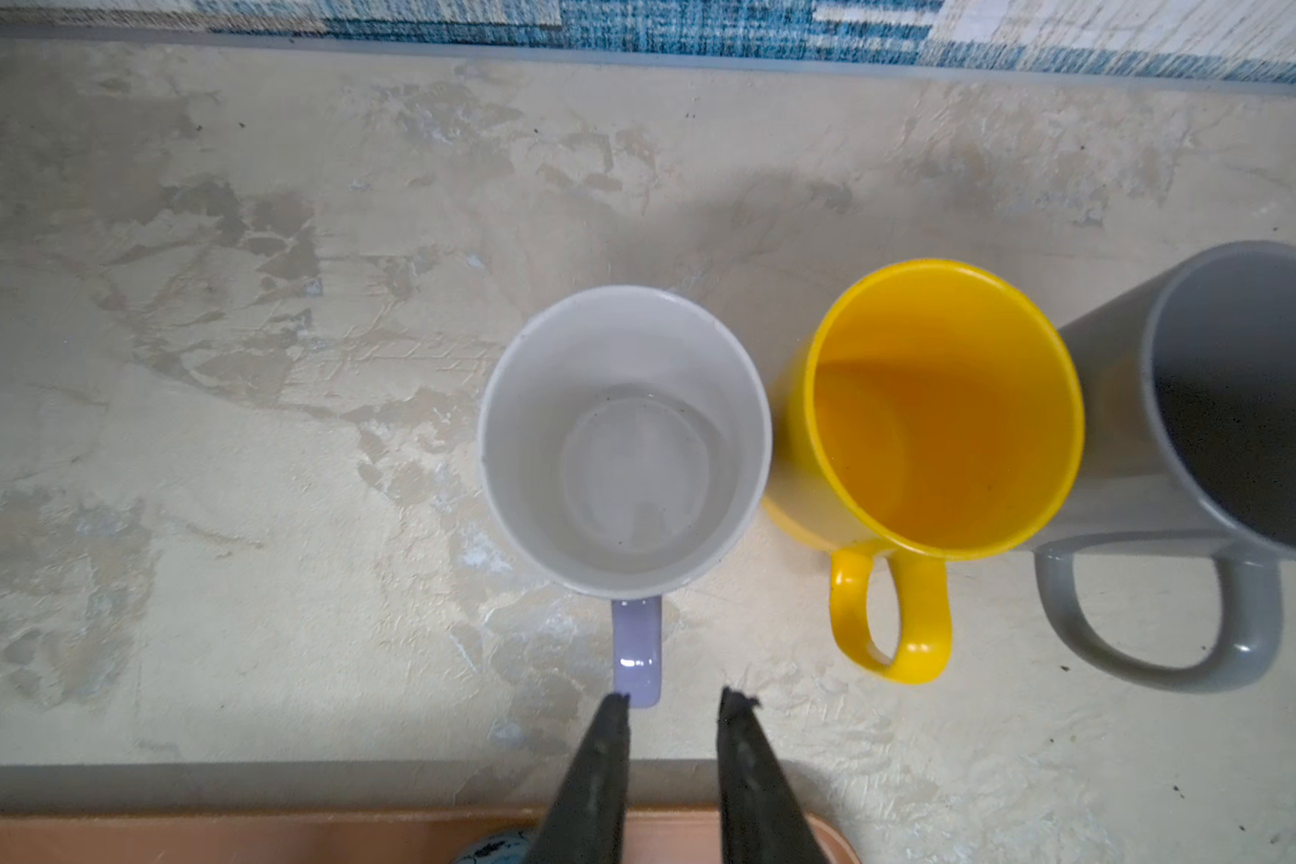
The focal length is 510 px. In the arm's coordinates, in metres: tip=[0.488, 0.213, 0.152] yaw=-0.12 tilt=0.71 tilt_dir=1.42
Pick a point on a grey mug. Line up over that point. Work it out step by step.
Grey mug: at (1238, 368)
Going straight down, the gripper lands at: (664, 670)
Error right in the picture ≈ 0.189 m
Error up in the picture ≈ 0.087 m
Picture right, in the arm's axes = (cos(yaw), sin(yaw)) = (cos(-0.12), sin(-0.12)) = (0.993, -0.120)
Picture up, in the arm's axes = (-sin(yaw), cos(yaw)) = (0.120, 0.993)
Move = error right × picture right + error up × picture up = 0.189 × (0.993, -0.120) + 0.087 × (0.120, 0.993) = (0.198, 0.064) m
New position = tip + move = (0.488, 0.213) + (0.198, 0.064) = (0.686, 0.277) m
Length of the move = √(0.198² + 0.064²) = 0.208 m
Lined up to begin with (within 0.02 m)? 0.208 ≥ 0.02, so no
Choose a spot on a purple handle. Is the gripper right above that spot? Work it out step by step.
Purple handle: at (635, 614)
Going straight down, the gripper lands at: (664, 670)
Error right in the picture ≈ -0.009 m
Error up in the picture ≈ 0.016 m
Picture right, in the arm's axes = (cos(yaw), sin(yaw)) = (cos(-0.12), sin(-0.12)) = (0.993, -0.120)
Picture up, in the arm's axes = (-sin(yaw), cos(yaw)) = (0.120, 0.993)
Move = error right × picture right + error up × picture up = -0.009 × (0.993, -0.120) + 0.016 × (0.120, 0.993) = (-0.007, 0.017) m
New position = tip + move = (0.488, 0.213) + (-0.007, 0.017) = (0.481, 0.230) m
Length of the move = √((-0.007)² + 0.017²) = 0.018 m
Lined up (within 0.02 m)? 0.018 < 0.02, so yes
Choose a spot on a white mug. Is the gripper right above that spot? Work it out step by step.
White mug: at (625, 427)
Going straight down, the gripper lands at: (664, 670)
Error right in the picture ≈ -0.018 m
Error up in the picture ≈ 0.089 m
Picture right, in the arm's axes = (cos(yaw), sin(yaw)) = (cos(-0.12), sin(-0.12)) = (0.993, -0.120)
Picture up, in the arm's axes = (-sin(yaw), cos(yaw)) = (0.120, 0.993)
Move = error right × picture right + error up × picture up = -0.018 × (0.993, -0.120) + 0.089 × (0.120, 0.993) = (-0.007, 0.091) m
New position = tip + move = (0.488, 0.213) + (-0.007, 0.091) = (0.481, 0.304) m
Length of the move = √((-0.007)² + 0.091²) = 0.091 m
Lined up (within 0.02 m)? 0.091 ≥ 0.02, so no
